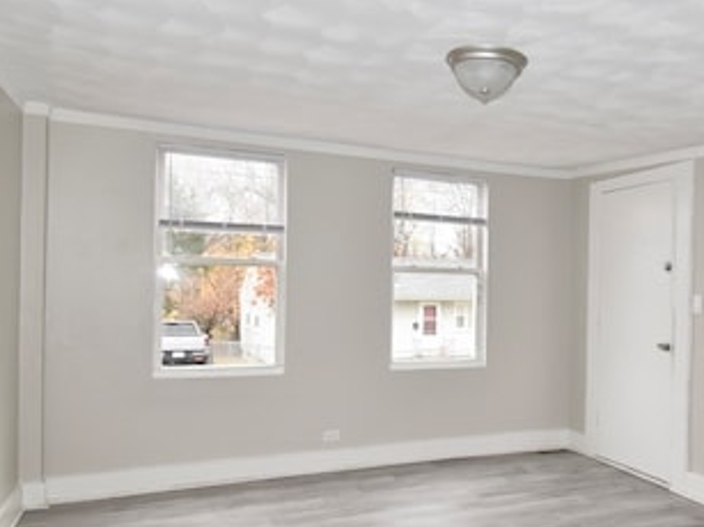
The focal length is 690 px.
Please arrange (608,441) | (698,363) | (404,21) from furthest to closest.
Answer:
(608,441), (698,363), (404,21)

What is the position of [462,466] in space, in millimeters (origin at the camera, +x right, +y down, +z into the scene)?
(849, 1545, 5173)

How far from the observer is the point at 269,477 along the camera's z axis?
16.4ft

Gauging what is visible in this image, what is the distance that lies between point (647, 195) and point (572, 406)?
6.45ft

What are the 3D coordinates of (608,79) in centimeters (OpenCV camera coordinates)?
(123, -88, 316)

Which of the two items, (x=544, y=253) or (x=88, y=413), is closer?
(x=88, y=413)

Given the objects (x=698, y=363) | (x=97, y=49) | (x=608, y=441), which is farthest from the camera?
(x=608, y=441)

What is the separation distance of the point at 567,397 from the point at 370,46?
387cm

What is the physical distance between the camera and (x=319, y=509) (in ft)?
14.1

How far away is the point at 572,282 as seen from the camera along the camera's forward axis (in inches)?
226

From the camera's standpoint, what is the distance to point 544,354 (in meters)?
5.70

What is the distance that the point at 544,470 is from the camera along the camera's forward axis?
502cm

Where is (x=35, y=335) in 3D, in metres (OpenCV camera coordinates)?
(-1.82, 0.44, 4.57)

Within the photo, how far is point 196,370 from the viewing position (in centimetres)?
487

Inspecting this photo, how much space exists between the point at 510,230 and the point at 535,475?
1970 millimetres

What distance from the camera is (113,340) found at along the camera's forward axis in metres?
4.73

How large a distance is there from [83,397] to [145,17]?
8.71 feet

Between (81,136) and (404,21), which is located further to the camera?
(81,136)

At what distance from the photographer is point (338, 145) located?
5.11 meters

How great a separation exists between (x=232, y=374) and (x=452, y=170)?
2.23 m

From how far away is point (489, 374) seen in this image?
5537mm

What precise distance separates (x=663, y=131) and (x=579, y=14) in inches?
77.2
